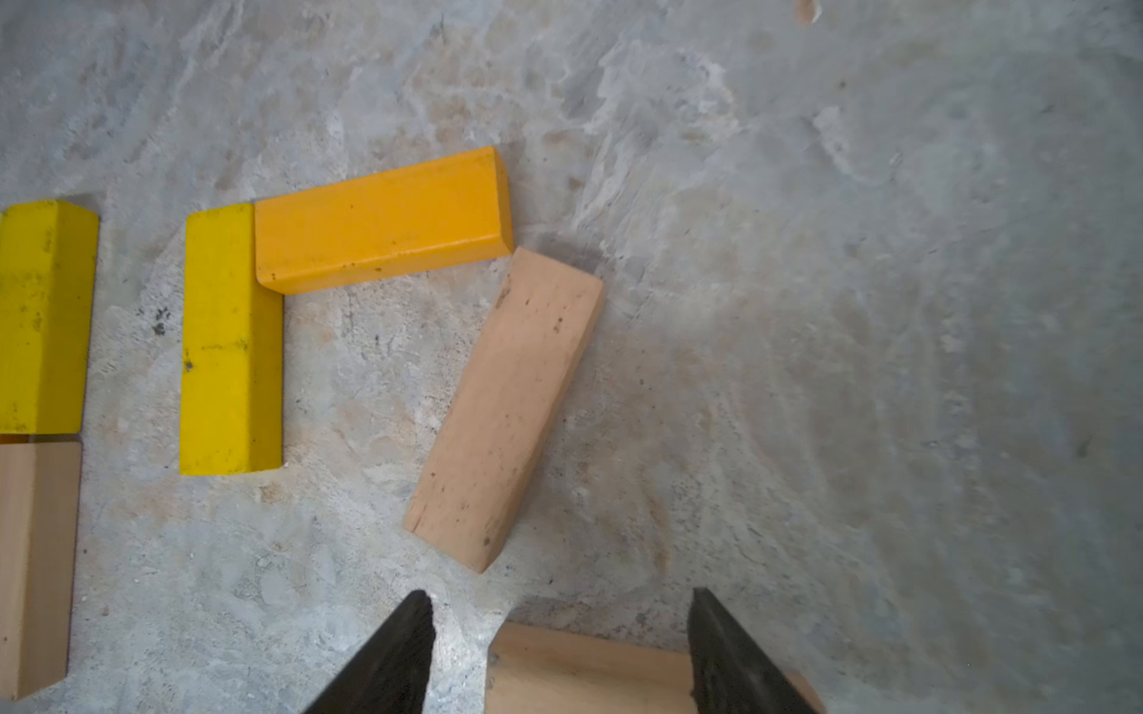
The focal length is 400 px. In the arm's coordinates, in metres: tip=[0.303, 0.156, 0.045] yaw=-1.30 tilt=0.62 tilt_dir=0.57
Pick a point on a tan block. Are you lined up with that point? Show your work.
Tan block: pixel (588, 671)
Spot straight below the gripper: (579, 560)
Offset right in the image ≈ 0.005 m
Offset up in the image ≈ -0.024 m
Image right, in the arm's axes = (cos(yaw), sin(yaw)) = (cos(-1.30), sin(-1.30)) = (0.267, -0.964)
Image up, in the arm's axes = (-sin(yaw), cos(yaw)) = (0.964, 0.267)
Move = offset right × image right + offset up × image up = 0.005 × (0.267, -0.964) + (-0.024) × (0.964, 0.267) = (-0.022, -0.011) m
Target = tip + move = (0.303, 0.156) + (-0.022, -0.011) = (0.281, 0.145) m
Distance to move = √((-0.022)² + (-0.011)²) = 0.025 m
Lined up (within 0.02 m)? 0.025 ≥ 0.02, so no
